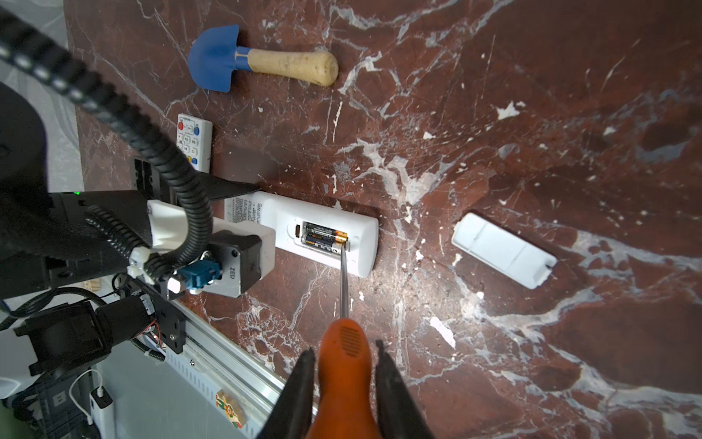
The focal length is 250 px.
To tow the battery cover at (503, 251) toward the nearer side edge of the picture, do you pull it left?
No.
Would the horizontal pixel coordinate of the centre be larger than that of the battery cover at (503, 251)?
No.
